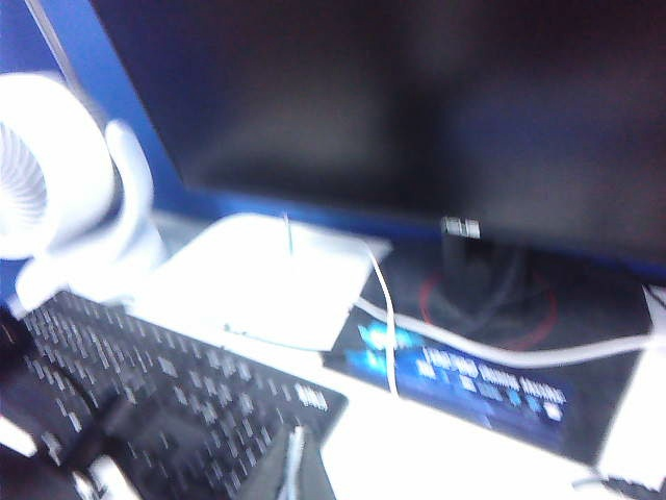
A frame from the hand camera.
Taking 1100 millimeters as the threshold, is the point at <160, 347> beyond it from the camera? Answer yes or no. No.
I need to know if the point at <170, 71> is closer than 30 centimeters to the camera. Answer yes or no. No.
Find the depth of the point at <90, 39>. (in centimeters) 65.5 centimeters.
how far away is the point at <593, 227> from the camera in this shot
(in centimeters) 31.0 centimeters.
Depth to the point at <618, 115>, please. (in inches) 10.1 inches.
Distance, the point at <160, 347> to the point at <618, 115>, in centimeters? 46.3 centimeters.
